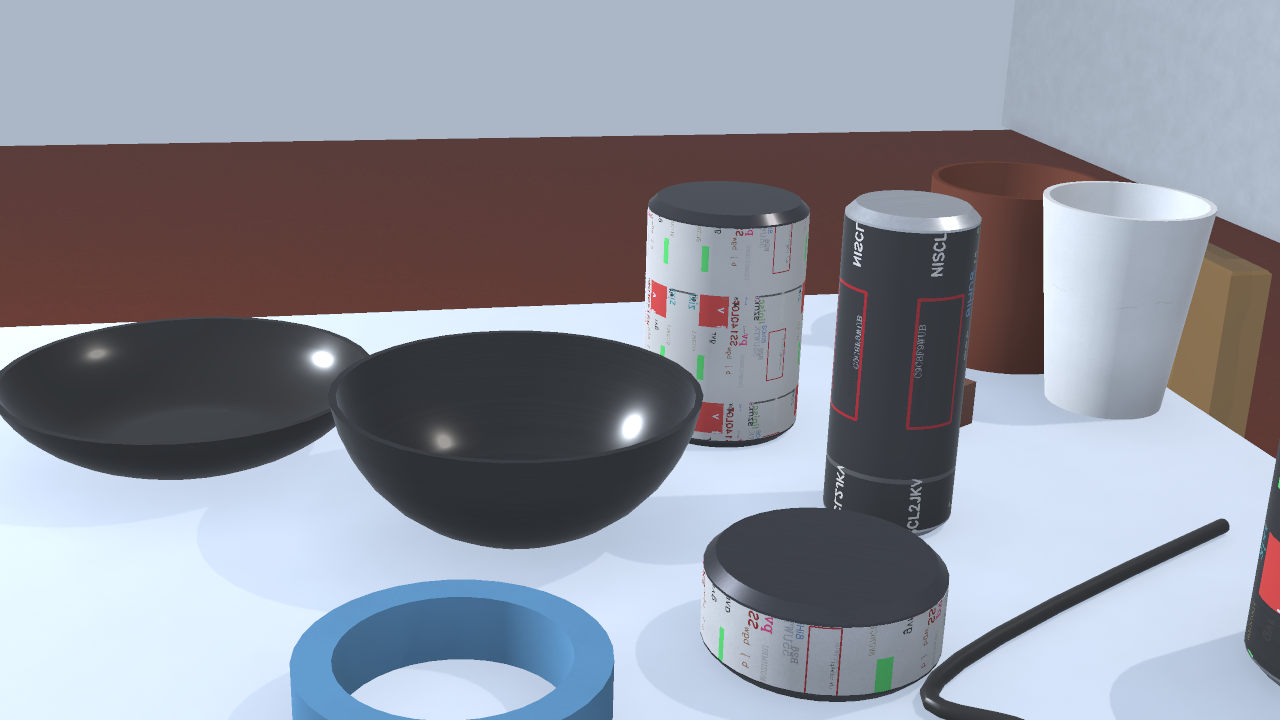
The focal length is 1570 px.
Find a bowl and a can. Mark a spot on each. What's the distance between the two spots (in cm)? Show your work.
Bowl: at (515, 420), depth ~ 69.5 cm
Can: at (730, 302), depth ~ 69.5 cm
Difference in the image plane ~ 10.9 cm
Depth difference = 69.5 - 69.5 = 0.0 cm
Total distance = sqrt(difference in the image plane**2 + depth difference**2) = sqrt(10.9**2 + 0.0**2) = 10.9 cm
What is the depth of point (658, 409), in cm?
66.8
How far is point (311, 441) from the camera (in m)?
0.670
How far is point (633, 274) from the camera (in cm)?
376.2
